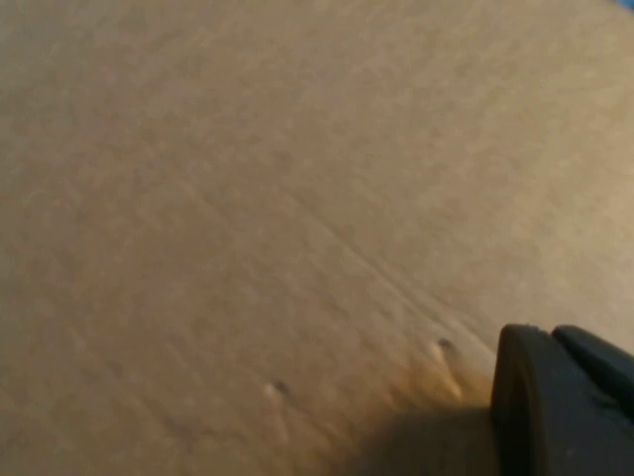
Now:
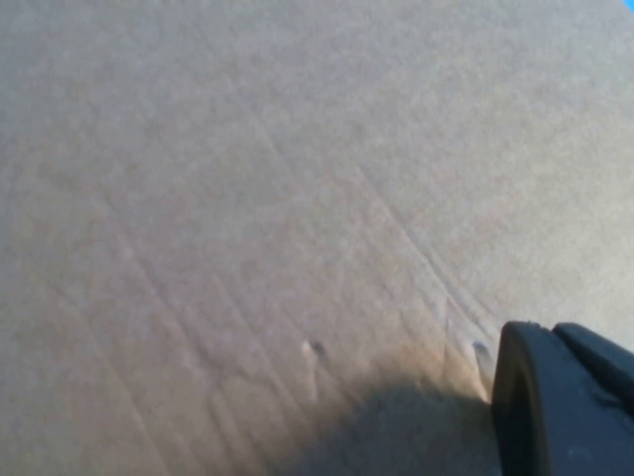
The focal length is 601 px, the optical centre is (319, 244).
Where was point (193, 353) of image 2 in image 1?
[159, 425]
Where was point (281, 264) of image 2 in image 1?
[231, 314]
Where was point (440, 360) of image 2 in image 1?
[406, 367]
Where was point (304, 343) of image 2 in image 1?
[267, 386]
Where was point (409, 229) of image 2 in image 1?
[352, 244]
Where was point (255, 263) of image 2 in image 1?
[204, 320]
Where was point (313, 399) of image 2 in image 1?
[285, 439]
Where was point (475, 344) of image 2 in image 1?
[441, 342]
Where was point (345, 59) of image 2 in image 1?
[259, 94]
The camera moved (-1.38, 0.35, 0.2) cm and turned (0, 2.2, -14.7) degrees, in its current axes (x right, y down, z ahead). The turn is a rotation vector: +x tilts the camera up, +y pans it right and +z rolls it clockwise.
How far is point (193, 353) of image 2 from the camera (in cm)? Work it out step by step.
Match in image 1: (159, 425)
Lens distortion: small
Without the rotation = (159, 425) rotated by (0, -2.2, 14.7) degrees = (93, 377)
Shift in x = 93 - 193 = -100 px
Pixels from centre = 93 - 319 = -226 px
Depth = (focal length * move right - pixels from centre * move ahead) / shift = (601 * (-1.38) - (-226) * 0.2) / (-100) = (-829.38 - (-45.2)) / (-100) = -784.18 / (-100) = 7.8 cm
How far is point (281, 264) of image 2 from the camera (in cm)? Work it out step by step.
Match in image 1: (231, 314)
Lens distortion: small
Without the rotation = (231, 314) rotated by (0, -2.2, 14.7) degrees = (192, 287)
Shift in x = 192 - 281 = -89 px
Pixels from centre = 192 - 319 = -127 px
Depth = (focal length * move right - pixels from centre * move ahead) / shift = (601 * (-1.38) - (-127) * 0.2) / (-89) = (-829.38 - (-25.4)) / (-89) = -803.98 / (-89) = 9.0 cm
